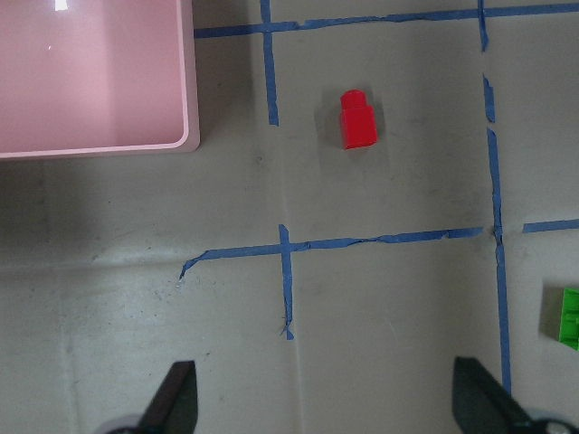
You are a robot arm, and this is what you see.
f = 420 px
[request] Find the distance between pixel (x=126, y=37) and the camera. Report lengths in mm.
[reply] 447
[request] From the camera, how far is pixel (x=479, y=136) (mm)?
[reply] 464
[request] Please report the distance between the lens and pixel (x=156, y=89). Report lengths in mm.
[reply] 450
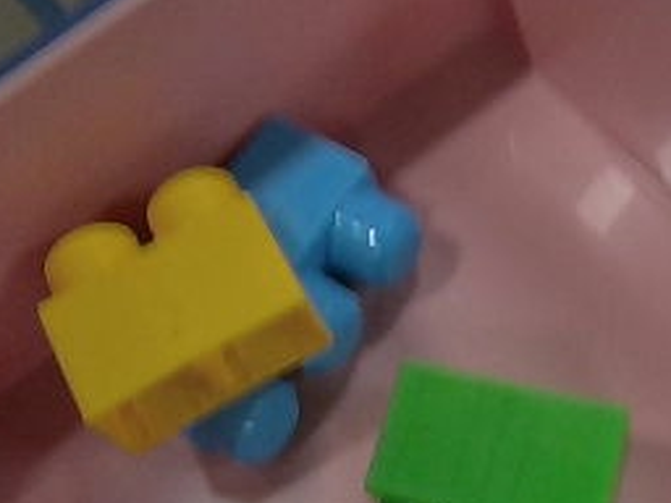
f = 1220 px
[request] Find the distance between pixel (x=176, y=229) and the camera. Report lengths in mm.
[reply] 335
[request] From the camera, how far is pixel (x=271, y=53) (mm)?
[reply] 358
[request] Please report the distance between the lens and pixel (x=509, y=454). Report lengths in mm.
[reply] 313
